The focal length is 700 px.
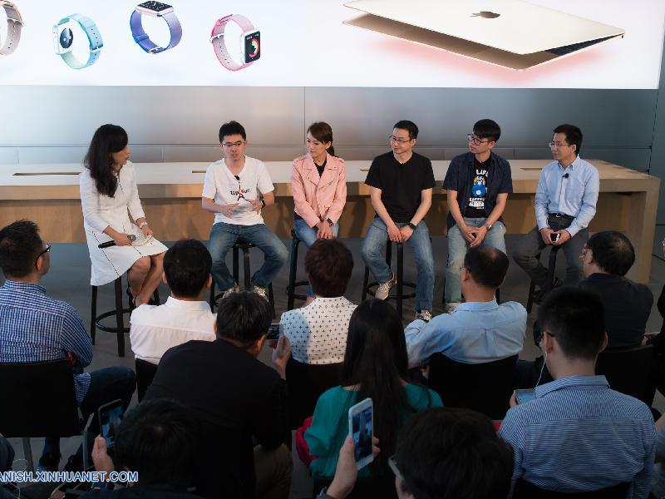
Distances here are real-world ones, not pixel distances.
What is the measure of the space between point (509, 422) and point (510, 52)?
4920mm

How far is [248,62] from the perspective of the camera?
581 cm

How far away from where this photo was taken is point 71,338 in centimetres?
244

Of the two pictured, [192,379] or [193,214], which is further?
[193,214]

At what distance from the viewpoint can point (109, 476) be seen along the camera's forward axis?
159 centimetres

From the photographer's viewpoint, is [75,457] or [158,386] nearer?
[158,386]

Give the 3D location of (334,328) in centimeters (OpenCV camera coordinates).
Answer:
(1, 28, 250)

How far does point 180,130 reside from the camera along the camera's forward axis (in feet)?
19.3

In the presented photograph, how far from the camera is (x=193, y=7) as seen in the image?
5666 millimetres

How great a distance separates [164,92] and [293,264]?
2304 mm

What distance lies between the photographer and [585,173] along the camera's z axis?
14.3 feet

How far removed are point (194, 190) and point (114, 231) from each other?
0.72 metres

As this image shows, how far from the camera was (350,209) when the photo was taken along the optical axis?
191 inches

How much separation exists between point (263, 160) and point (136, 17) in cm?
151

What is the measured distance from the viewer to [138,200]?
4029mm

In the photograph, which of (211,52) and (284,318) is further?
(211,52)

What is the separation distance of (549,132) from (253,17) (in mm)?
2773

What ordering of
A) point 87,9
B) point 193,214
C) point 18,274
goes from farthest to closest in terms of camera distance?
point 87,9, point 193,214, point 18,274

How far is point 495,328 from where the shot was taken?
241 cm

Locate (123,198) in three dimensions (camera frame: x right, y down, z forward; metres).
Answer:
(-1.16, -0.28, 3.92)

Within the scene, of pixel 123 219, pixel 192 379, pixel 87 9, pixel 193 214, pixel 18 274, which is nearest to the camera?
pixel 192 379

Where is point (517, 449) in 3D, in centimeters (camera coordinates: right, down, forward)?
(44, 47, 166)

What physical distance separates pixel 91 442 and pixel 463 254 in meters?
2.71
